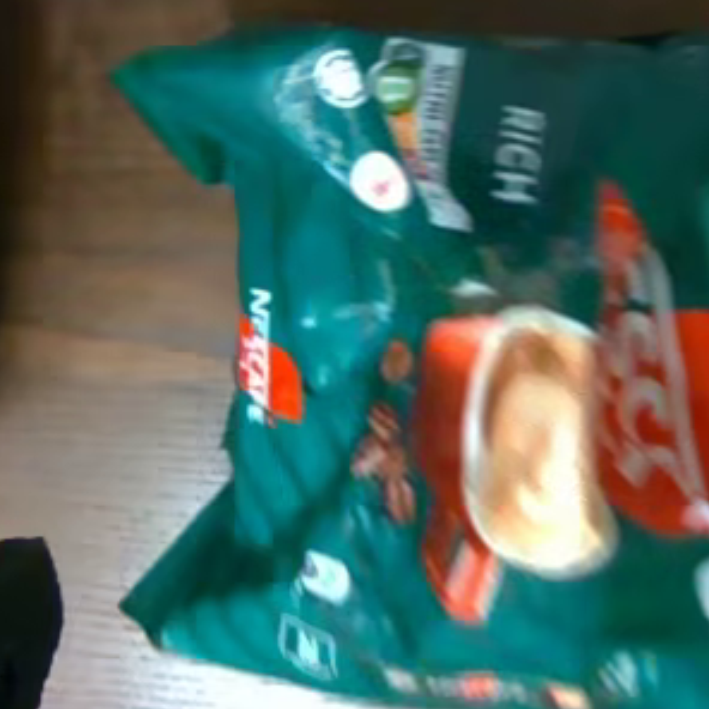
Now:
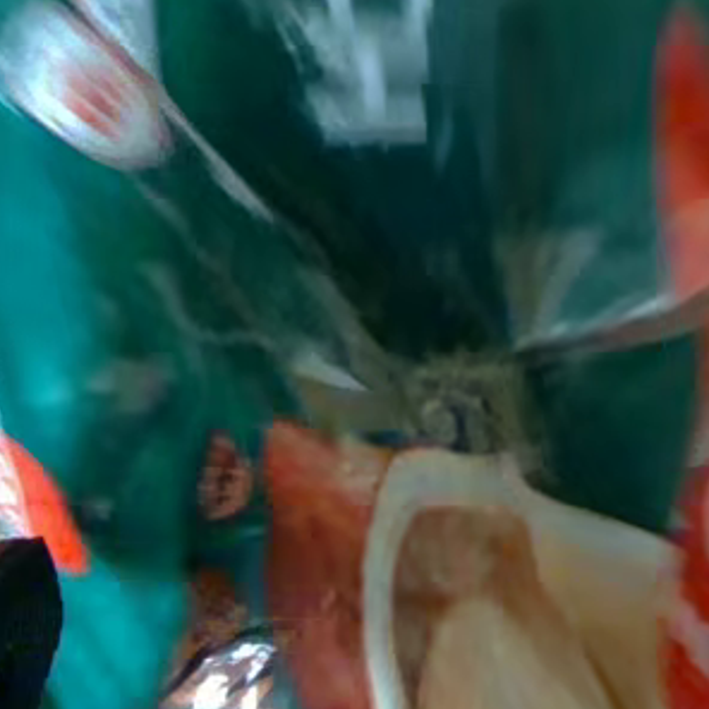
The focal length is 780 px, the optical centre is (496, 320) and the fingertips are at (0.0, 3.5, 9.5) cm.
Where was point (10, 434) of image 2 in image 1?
[274, 343]
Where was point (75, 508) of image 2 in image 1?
[306, 382]
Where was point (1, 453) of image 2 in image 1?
[261, 355]
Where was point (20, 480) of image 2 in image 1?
[270, 369]
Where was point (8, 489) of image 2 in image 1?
[259, 377]
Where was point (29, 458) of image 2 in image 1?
[284, 355]
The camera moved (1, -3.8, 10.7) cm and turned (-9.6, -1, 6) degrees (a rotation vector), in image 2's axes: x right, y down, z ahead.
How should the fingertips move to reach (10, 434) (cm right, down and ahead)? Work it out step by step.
Match in image 1: (274, 343)
Lens distortion: small
Corrected for the turn = (274, 343) rotated by (9.6, 1, -6) degrees = (284, 235)
Disparity in x = 284 - 10 = 274 px
Pixels from centre = 284 - 496 = -212 px
Depth = (focal length * move right - pixels from centre * move ahead) / disparity = (780 * 1 - (-212) * 10.7) / 274 = (780 - (-2268.4)) / 274 = 3048.4 / 274 = 11.1 cm
Right of the camera = (x - centre x) * depth / focal length = (10 - 496) * 11.1 / 780 = -6.9 cm
Down from the camera = (y - centre y) * depth / focal length = (434 - 320) * 11.1 / 780 = 1.6 cm
Offset = (right, down, depth) - fingertips = (-6.9, 1.6, 11.1) - (0.0, 3.5, 9.5) = (-6.9, -1.9, 1.6) cm
If I closed now, would that point be between the fingertips? no
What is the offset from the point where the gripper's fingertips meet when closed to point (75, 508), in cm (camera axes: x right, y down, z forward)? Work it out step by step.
Match in image 1: (306, 382)
Lens distortion: small
Corrected for the turn = (306, 382) rotated by (9.6, 1, -6) degrees = (321, 270)
Disparity in x = 321 - 75 = 246 px
Pixels from centre = 321 - 496 = -175 px
Depth = (focal length * move right - pixels from centre * move ahead) / disparity = (780 * 1 - (-175) * 10.7) / 246 = (780 - (-1872.5)) / 246 = 2652.5 / 246 = 10.8 cm
Right of the camera = (x - centre x) * depth / focal length = (75 - 496) * 10.8 / 780 = -5.8 cm
Down from the camera = (y - centre y) * depth / focal length = (508 - 320) * 10.8 / 780 = 2.6 cm
Offset = (right, down, depth) - fingertips = (-5.8, 2.6, 10.8) - (0.0, 3.5, 9.5) = (-5.8, -0.9, 1.3) cm
If I closed now, would that point be between the fingertips? no
